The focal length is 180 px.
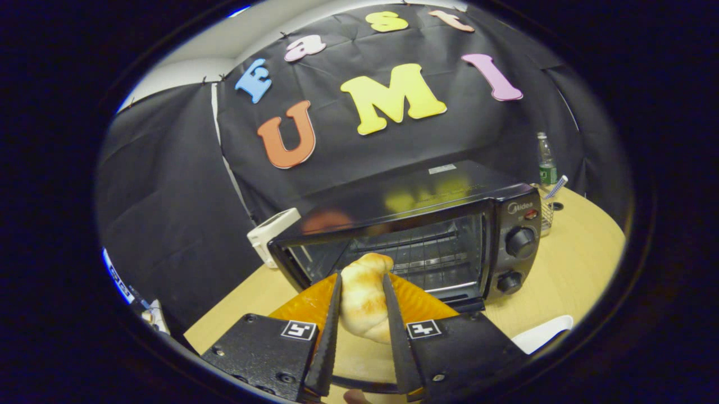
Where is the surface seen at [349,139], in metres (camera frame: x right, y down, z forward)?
(-0.048, -0.298, 0.669)

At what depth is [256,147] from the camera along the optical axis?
2.620ft

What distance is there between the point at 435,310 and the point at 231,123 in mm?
1260

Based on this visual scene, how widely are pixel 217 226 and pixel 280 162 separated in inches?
20.38

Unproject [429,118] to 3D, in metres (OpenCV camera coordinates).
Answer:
(0.250, -0.364, 0.558)

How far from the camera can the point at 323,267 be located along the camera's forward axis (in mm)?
276

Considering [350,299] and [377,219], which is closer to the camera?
[350,299]

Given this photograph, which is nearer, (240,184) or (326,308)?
(326,308)

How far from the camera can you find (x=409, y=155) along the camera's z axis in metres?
0.63

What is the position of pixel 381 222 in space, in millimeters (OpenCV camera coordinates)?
(20, 18, 172)

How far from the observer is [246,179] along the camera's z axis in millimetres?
856

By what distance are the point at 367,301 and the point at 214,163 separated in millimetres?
1124

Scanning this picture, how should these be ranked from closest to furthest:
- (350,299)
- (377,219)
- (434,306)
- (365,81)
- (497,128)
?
(434,306), (350,299), (377,219), (497,128), (365,81)

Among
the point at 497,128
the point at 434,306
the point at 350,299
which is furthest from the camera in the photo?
the point at 497,128

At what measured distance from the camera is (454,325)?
0.05m

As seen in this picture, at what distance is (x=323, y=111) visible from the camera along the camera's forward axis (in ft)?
2.16

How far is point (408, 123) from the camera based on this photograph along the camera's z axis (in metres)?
0.59

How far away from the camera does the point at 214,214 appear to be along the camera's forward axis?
28.19 inches

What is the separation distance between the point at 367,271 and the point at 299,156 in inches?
29.15

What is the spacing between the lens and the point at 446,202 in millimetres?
163

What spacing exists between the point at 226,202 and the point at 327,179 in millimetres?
616

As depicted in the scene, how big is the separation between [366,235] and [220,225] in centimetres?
93.7

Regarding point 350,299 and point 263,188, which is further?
point 263,188
